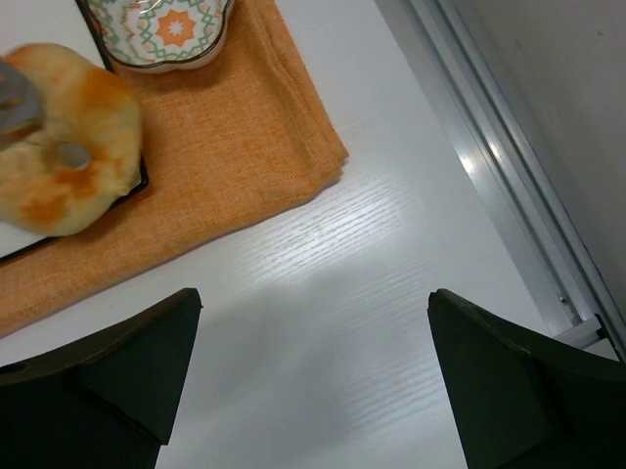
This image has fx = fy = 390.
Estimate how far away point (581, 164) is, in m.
0.279
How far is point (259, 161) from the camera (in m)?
0.269
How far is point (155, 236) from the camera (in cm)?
25.9
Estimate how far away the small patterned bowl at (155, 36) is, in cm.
26.3
